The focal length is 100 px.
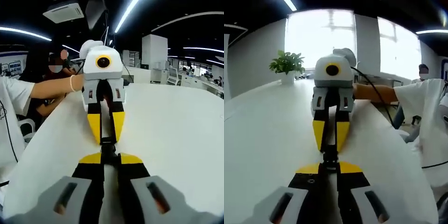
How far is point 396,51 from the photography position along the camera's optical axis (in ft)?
6.22

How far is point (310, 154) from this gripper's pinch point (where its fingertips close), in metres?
0.03

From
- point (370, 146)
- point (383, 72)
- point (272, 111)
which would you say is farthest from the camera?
point (383, 72)

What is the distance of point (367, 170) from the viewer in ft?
0.38

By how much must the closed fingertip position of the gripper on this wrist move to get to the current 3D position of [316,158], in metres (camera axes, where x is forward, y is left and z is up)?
(0.016, 0.014, -0.013)

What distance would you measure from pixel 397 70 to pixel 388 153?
2.81 m

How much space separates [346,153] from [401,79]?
115.91 inches

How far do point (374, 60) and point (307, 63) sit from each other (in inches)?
62.08

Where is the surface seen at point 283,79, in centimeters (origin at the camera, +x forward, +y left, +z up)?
(81.9, 49.5, 32.1)

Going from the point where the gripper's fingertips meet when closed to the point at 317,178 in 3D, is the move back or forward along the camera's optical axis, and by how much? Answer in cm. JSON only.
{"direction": "back", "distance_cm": 5.0}

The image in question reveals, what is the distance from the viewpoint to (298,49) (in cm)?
186.8

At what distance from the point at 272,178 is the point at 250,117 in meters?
0.26

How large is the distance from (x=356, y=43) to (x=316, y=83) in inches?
91.79

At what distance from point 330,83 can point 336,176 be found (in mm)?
169

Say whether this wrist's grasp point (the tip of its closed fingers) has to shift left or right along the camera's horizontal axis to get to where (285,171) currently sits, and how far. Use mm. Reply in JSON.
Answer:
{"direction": "left", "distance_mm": 54}

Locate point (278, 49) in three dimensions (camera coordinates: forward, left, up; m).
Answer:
(1.720, 1.307, 1.543)

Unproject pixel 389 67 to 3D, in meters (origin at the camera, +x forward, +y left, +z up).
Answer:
(2.101, -1.405, 1.167)

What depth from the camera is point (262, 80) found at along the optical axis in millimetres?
1964

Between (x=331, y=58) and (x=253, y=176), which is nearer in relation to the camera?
(x=253, y=176)

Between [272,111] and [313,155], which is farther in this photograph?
[272,111]

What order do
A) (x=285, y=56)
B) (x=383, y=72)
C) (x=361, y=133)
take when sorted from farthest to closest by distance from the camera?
(x=383, y=72) > (x=285, y=56) > (x=361, y=133)

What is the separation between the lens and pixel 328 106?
198 millimetres

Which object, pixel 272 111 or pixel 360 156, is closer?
pixel 360 156

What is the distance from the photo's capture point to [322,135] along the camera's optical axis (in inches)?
6.15

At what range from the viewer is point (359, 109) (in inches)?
12.03

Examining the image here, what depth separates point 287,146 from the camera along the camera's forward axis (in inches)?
5.99

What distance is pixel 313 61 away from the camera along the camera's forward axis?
6.708 ft
